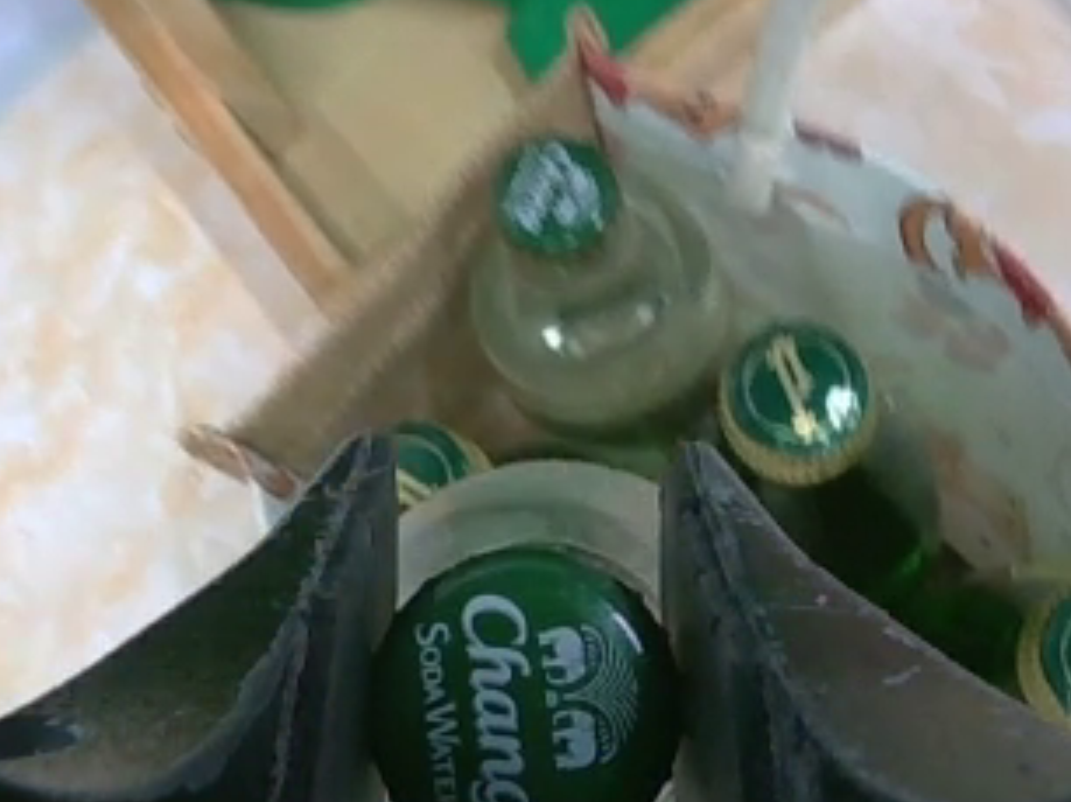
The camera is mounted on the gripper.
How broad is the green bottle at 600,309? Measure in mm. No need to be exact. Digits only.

63

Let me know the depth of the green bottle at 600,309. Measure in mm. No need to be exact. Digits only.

311

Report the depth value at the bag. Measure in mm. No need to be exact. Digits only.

326

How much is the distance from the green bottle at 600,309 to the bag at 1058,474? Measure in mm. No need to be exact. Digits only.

118

